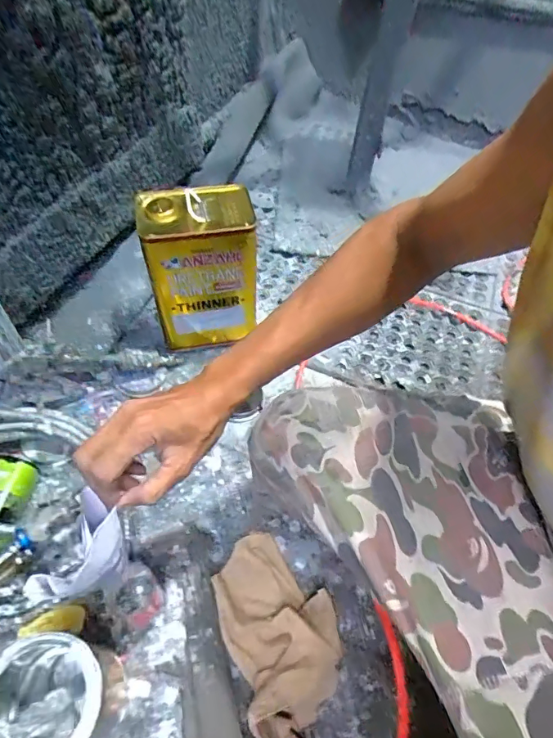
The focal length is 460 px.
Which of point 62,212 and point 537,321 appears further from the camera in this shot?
point 62,212

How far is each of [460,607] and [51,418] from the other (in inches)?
23.41

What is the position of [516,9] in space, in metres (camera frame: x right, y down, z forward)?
(0.670, -1.004, 1.272)

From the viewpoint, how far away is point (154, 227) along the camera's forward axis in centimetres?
63.7

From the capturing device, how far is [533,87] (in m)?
1.398

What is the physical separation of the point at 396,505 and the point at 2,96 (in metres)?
0.651

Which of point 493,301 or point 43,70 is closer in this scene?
point 43,70

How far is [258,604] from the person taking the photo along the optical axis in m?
0.590

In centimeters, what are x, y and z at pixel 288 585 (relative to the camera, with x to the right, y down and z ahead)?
(1.6, 28.9, 60.9)

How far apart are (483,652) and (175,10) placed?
1104mm

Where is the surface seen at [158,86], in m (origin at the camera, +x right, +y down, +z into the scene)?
(-0.230, -0.550, 0.887)

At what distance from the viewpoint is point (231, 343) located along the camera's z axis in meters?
0.846

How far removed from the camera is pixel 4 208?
66.2cm

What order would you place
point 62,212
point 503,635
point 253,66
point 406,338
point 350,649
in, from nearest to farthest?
point 503,635
point 350,649
point 62,212
point 406,338
point 253,66

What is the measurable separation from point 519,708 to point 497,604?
0.052 metres

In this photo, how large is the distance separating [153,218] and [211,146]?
0.635 metres

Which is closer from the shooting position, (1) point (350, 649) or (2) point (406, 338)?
(1) point (350, 649)

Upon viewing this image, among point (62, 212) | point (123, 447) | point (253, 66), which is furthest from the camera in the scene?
point (253, 66)

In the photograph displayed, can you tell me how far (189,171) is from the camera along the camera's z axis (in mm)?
1089

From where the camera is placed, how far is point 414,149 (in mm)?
1418

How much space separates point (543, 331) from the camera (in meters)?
0.277

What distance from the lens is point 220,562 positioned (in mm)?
619

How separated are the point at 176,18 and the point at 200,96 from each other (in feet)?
0.674
